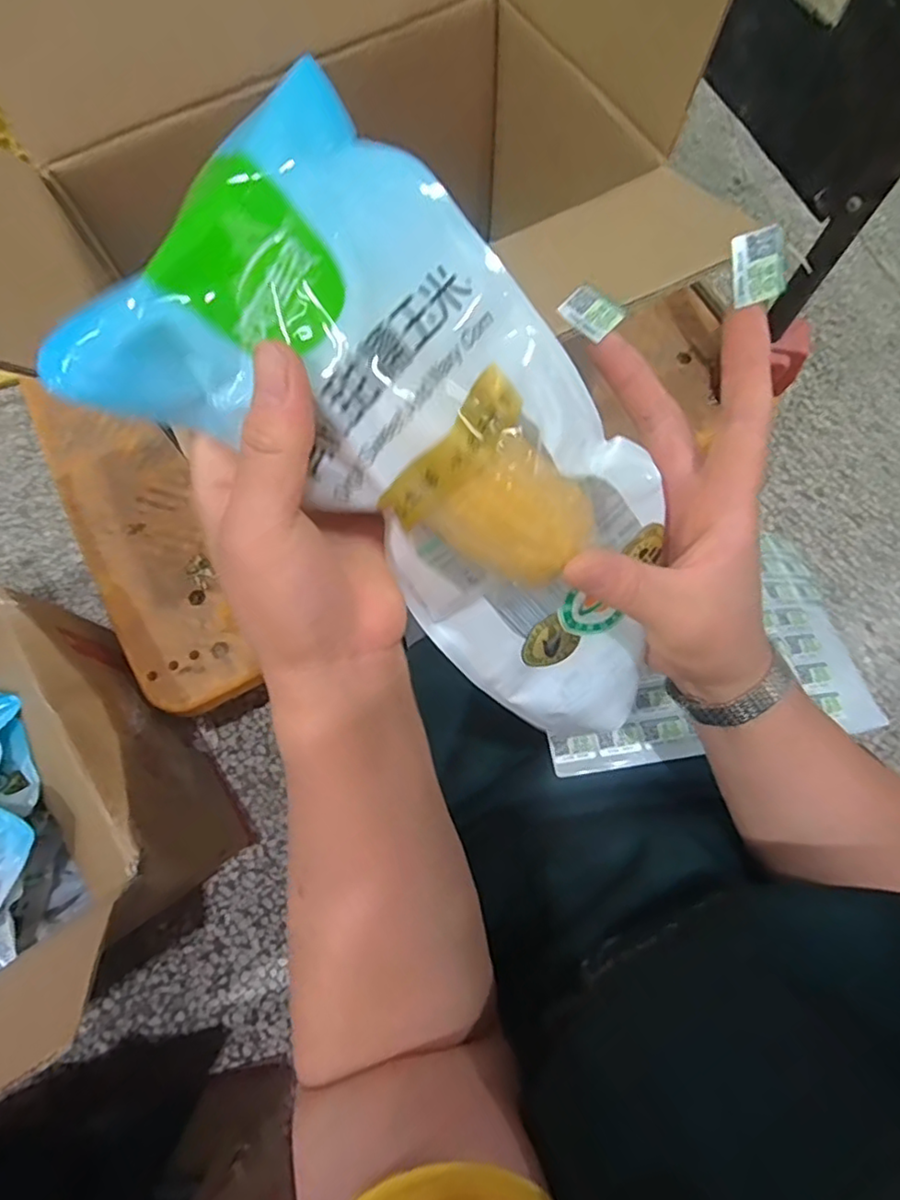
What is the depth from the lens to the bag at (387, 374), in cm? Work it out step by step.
Edges: (134, 276), (627, 720)
Physical span across the line of sight ≈ 24.6 cm
Span in the image = √((627 - 134)² + (720 - 276)²) = 663 px
Focal length ≈ 610 px
Distance from the camera = focal length · physical span / span in the image = 610 · 24.6 / 663 = 22.6 cm
